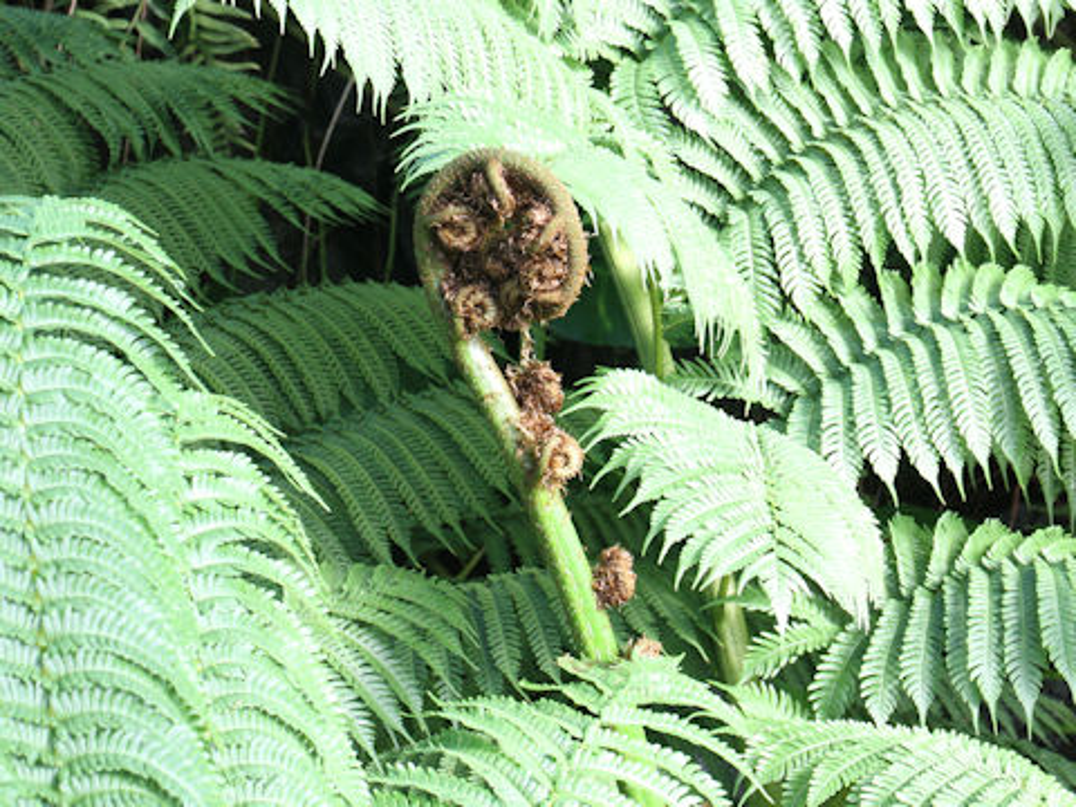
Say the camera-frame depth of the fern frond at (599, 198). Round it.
47 inches
